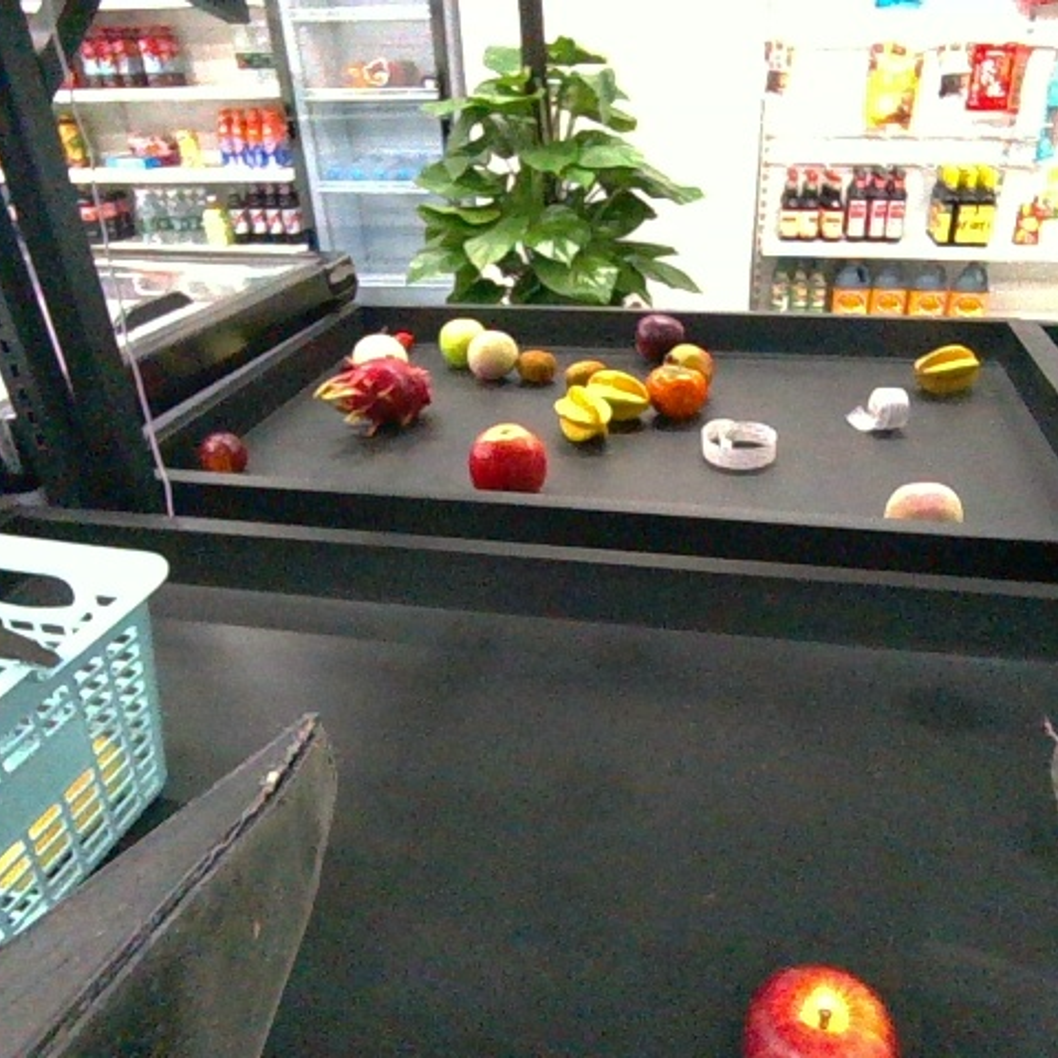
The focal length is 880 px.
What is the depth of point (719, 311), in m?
1.503
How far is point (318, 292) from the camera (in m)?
1.624
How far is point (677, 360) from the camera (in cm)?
134.9
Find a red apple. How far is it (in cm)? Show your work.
Position in the image: (821, 1017)
Edge pixels: (748, 1010), (889, 1010)
Span in pixels = 889 - 748 = 141 px
Real span ~ 7.5 cm
Distance from the camera = focal length * real span / span in pixels = 880 * 7.5 / 141 = 46.8 cm
